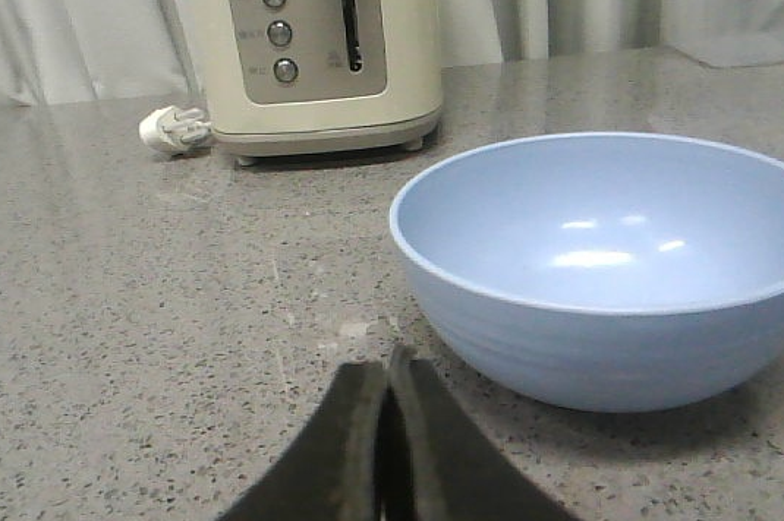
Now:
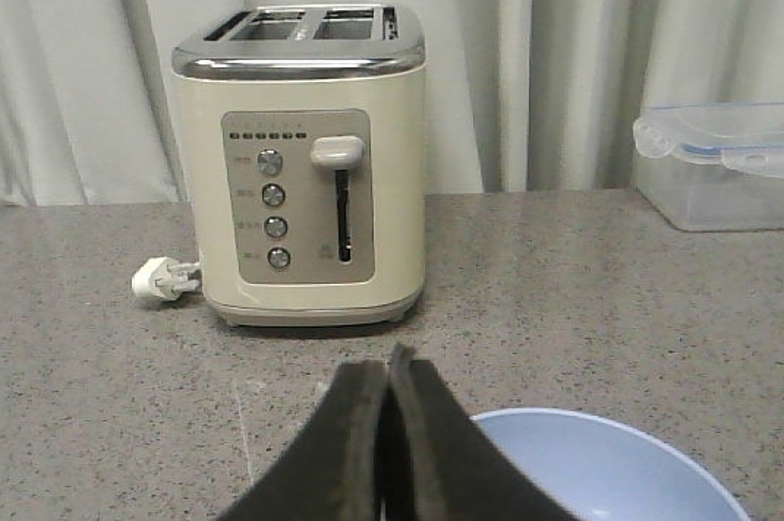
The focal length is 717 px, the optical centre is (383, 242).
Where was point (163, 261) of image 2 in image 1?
[170, 109]
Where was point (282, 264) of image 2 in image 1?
[289, 77]
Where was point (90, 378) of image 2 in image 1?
[98, 208]
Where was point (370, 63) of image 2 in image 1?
out of view
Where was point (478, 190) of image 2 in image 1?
[498, 60]
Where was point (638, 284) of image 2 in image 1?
[672, 107]
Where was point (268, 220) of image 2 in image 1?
[271, 25]
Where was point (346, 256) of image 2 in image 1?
[356, 65]
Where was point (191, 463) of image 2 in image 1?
[202, 257]
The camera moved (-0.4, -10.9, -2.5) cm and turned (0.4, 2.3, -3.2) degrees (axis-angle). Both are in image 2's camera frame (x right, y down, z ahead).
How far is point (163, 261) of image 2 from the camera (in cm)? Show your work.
Same point in image 1: (170, 109)
Lens distortion: small
Without the rotation = (170, 109) rotated by (-0.4, -2.3, 3.2) degrees = (146, 100)
Parallax in y = 100 − 261 = -161 px
Pixels from centre = 100 − 242 = -142 px
Depth = (focal length × move down − pixels from centre × move ahead) / parallax = (717 × (-10.9) − (-142) × (-2.5)) / (-161) = (-7815.3 − 355) / (-161) = -8170.3 / (-161) = 50.7 cm
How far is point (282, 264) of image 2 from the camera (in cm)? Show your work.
Same point in image 1: (289, 77)
Lens distortion: small
Without the rotation = (289, 77) rotated by (-0.4, -2.3, 3.2) degrees = (269, 76)
Parallax in y = 76 − 264 = -188 px
Pixels from centre = 76 − 242 = -166 px
Depth = (focal length × move down − pixels from centre × move ahead) / parallax = (717 × (-10.9) − (-166) × (-2.5)) / (-188) = (-7815.3 − 415) / (-188) = -8230.3 / (-188) = 43.8 cm
